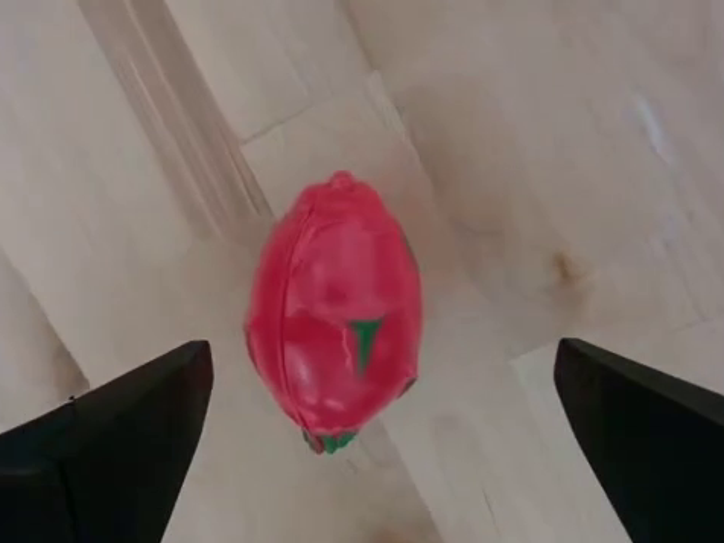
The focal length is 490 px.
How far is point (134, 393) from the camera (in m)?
0.077
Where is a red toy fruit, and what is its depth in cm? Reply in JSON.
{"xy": [333, 311], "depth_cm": 11.2}
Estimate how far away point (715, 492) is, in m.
0.066
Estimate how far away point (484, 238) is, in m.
0.147
